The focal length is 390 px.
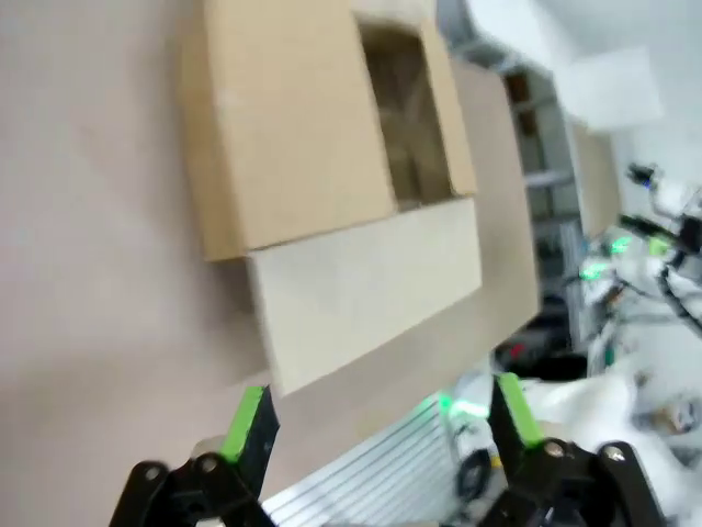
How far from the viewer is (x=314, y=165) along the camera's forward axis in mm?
331

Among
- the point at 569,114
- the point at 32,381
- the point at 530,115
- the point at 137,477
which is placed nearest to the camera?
the point at 137,477

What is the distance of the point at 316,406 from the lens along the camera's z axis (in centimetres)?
46.1

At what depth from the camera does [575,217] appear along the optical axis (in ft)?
5.150

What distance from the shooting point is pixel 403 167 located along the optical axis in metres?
0.563

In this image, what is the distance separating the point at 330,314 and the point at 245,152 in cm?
16.4

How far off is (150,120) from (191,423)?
30.1 centimetres

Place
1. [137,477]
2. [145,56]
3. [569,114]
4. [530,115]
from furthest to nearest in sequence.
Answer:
[530,115]
[569,114]
[145,56]
[137,477]

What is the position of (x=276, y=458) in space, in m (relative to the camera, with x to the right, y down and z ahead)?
(-0.095, 0.202, 0.422)

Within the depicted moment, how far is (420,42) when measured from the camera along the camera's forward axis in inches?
17.45

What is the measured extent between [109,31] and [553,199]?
9.560ft

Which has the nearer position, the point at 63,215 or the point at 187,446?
the point at 63,215

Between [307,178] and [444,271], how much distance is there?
0.745 ft

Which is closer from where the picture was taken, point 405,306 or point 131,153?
point 131,153

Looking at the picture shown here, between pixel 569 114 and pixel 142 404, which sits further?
pixel 569 114

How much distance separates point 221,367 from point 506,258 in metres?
0.621

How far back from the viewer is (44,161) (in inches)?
10.18

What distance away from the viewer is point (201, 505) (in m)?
0.090

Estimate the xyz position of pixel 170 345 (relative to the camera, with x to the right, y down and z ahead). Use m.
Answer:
(-0.179, 0.059, 0.345)

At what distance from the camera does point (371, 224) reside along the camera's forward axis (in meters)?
0.385

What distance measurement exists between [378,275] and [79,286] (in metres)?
0.287

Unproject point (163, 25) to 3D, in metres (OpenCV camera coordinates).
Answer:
(-0.208, -0.275, 0.325)

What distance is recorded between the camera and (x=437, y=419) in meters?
0.846
